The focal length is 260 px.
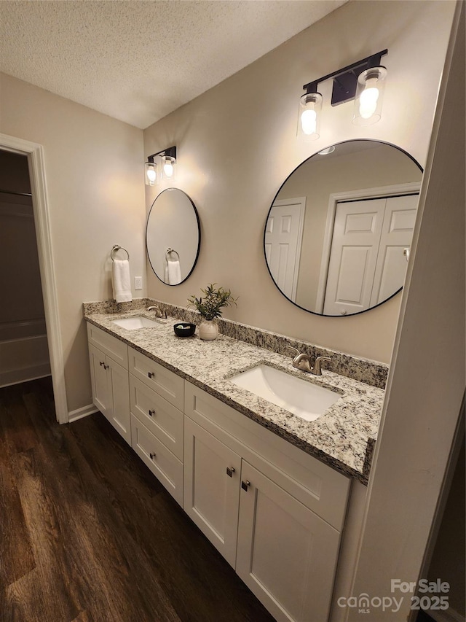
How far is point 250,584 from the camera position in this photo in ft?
3.34

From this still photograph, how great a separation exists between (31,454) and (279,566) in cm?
179

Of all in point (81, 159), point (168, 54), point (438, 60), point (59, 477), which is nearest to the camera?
point (438, 60)

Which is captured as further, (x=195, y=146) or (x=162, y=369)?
(x=195, y=146)

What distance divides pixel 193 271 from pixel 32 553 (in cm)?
173

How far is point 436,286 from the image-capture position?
1.14 feet

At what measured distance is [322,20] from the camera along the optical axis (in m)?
1.15

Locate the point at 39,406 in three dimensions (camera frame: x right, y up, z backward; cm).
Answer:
(-176, -87, -236)

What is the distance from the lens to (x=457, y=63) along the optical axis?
314mm

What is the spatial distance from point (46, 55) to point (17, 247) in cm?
203

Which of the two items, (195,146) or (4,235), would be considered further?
(4,235)

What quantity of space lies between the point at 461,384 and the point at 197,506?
4.35 ft

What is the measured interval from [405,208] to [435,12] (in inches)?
25.0

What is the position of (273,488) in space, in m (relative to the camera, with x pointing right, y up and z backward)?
(0.14, -0.60, -0.87)

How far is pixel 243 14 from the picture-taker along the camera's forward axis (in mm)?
1144

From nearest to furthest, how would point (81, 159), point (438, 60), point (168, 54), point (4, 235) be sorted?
point (438, 60) < point (168, 54) < point (81, 159) < point (4, 235)

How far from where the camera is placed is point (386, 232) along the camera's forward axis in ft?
3.46

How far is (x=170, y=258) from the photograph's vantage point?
2139 millimetres

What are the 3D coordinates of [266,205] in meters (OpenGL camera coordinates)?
(0.18, 0.59, -1.44)

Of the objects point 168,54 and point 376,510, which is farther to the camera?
point 168,54

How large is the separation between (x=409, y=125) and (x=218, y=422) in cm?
136

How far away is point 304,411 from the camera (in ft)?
3.78

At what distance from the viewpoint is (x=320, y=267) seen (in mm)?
1255
